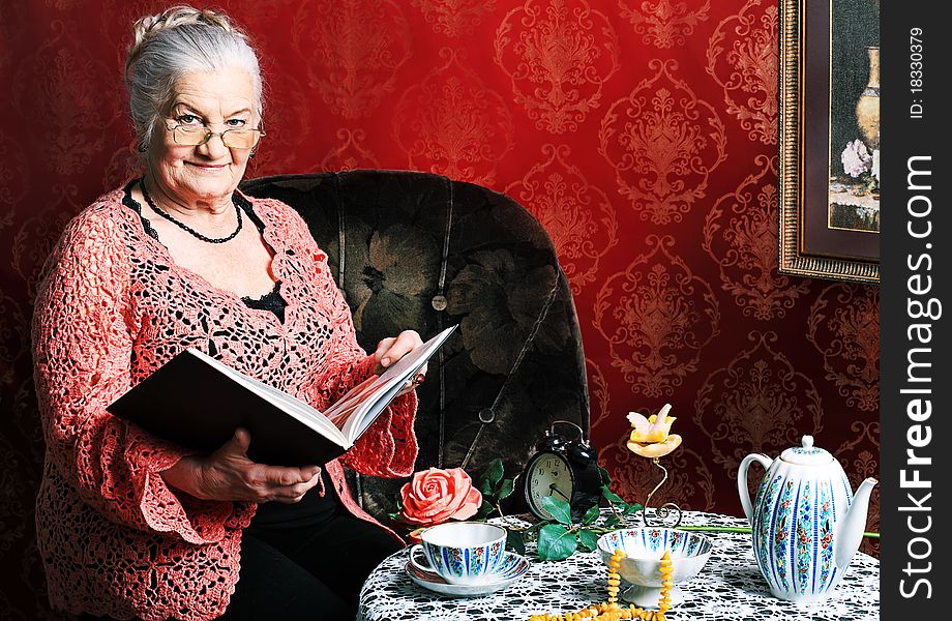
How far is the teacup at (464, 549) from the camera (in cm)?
137.6
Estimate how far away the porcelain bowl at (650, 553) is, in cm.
143.6
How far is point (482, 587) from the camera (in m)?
1.401
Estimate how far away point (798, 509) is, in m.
1.304
